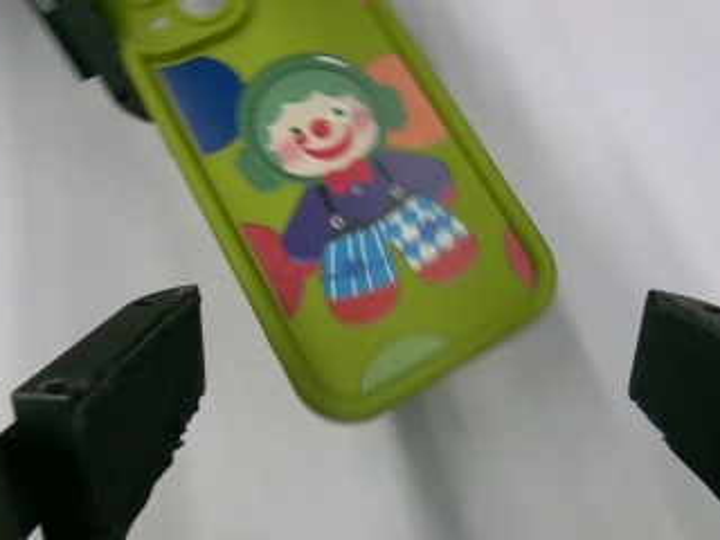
Input: Depth of point column 676, row 149 minus depth of point column 516, row 219? Reply in plain English.
Output: Close to 9.7 cm.
Input: How far off is point column 264, row 237 from whoever took this picture? Reply in plain English.
Output: Roughly 12.2 cm from the viewpoint.
Input: Point column 352, row 55: less than 30 cm from camera? Write 1 for yes and 0 for no.
Output: 1
Input: How much farther from the camera is point column 462, row 23 than point column 167, row 343? Reply in plain English.
Output: It's 16.4 cm farther away.
Input: Estimate how far from the lens point column 212, row 41 is. Reply in plain English.
Output: I'd say 13.4 cm.
Input: I'm wondering how far point column 264, row 237 is from point column 167, row 343. Reply in plain English.
Output: My estimate is 4.8 cm.
